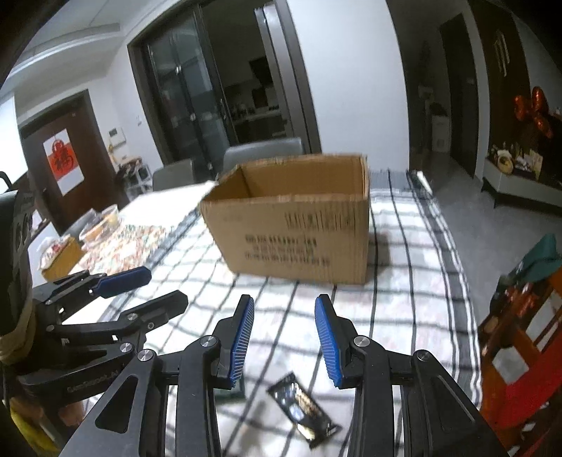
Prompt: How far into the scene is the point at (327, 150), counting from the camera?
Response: Around 1.34 metres

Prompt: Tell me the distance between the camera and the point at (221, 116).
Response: Around 1.47 metres

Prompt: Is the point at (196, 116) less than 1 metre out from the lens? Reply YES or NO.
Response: NO

